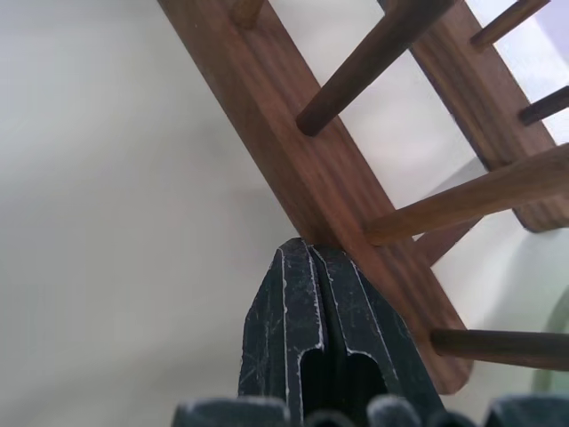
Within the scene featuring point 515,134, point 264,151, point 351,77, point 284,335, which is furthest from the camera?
point 515,134

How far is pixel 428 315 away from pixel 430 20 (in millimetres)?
81

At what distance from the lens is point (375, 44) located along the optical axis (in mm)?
72

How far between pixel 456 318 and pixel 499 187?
2.30 inches

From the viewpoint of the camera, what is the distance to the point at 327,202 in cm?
10.0

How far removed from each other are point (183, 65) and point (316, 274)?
89mm

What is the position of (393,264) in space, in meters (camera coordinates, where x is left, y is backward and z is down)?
(-0.034, -0.103, 0.015)

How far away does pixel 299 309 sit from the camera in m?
0.064

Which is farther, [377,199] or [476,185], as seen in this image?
[377,199]

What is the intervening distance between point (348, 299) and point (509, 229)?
14.0cm

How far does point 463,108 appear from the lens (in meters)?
0.158

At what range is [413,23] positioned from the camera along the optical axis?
6.5 cm

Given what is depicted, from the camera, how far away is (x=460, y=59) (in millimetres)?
151

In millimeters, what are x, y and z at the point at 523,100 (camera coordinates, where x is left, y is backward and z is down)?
(-108, -153, -50)

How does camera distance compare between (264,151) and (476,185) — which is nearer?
(476,185)

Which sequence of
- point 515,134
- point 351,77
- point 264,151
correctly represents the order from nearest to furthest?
point 351,77, point 264,151, point 515,134

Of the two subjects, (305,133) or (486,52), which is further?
(486,52)

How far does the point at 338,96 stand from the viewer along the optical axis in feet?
0.290

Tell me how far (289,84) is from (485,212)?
6.5 centimetres

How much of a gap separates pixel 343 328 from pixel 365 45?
0.190ft

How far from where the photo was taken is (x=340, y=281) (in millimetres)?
71

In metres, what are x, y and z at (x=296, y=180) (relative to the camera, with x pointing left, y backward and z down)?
(-0.005, -0.103, -0.010)

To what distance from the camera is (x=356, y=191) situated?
0.104m
